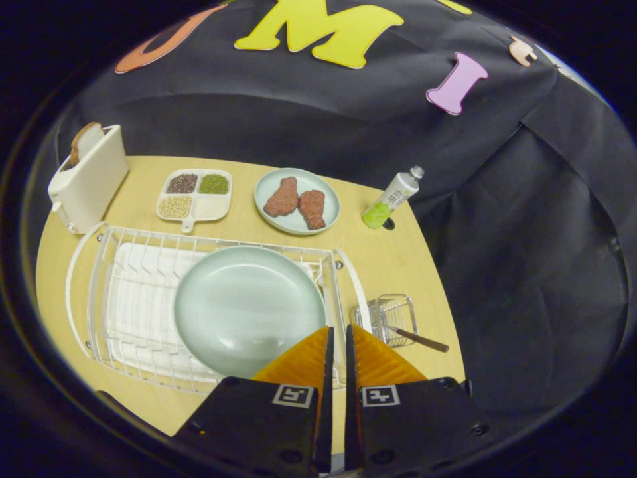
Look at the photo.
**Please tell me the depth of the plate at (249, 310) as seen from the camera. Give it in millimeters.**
265

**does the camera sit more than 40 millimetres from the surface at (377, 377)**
yes

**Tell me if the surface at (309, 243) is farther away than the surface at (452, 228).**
no

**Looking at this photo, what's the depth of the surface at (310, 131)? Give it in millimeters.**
533

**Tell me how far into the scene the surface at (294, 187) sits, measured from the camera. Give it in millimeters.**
500

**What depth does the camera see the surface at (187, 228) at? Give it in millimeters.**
346

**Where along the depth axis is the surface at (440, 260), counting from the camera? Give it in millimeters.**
931

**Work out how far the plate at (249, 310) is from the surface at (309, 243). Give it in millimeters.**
215

